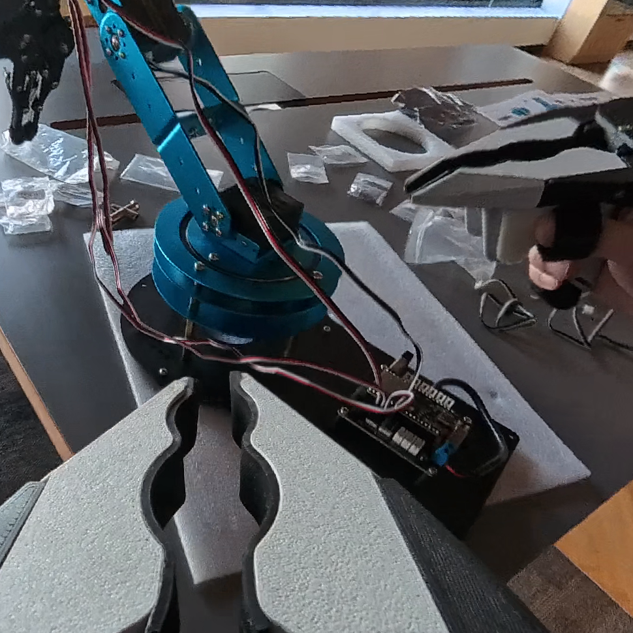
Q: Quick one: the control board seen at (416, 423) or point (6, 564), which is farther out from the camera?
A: The more distant is the control board seen at (416, 423).
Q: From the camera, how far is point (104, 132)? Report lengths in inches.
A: About 23.2 in.
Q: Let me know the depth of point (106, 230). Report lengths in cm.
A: I'd estimate 34.2 cm.
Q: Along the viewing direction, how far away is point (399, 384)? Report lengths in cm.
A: The depth is 33.6 cm.
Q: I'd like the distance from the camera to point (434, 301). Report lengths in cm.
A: It's 49.6 cm away.
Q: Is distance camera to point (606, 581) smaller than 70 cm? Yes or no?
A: No.
